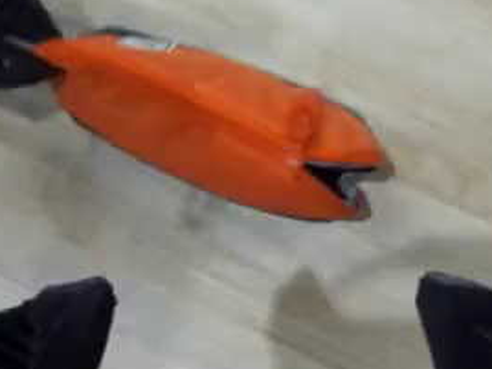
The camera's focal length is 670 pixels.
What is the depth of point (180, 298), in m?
0.48
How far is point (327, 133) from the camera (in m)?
0.40
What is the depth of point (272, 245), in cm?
47.1
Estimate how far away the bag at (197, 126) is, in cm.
42.1
